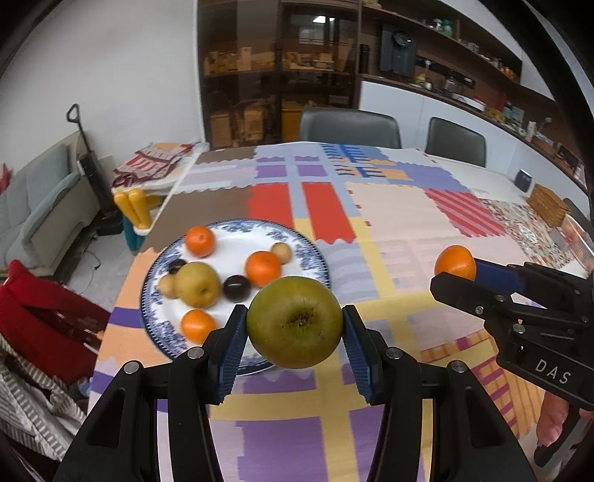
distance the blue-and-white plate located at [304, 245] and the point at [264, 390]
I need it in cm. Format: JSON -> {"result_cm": 17.8}
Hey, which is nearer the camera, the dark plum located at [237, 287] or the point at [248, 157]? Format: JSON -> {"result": "dark plum located at [237, 287]"}
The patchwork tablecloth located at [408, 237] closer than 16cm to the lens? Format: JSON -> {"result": false}
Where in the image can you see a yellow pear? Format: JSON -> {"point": [197, 284]}
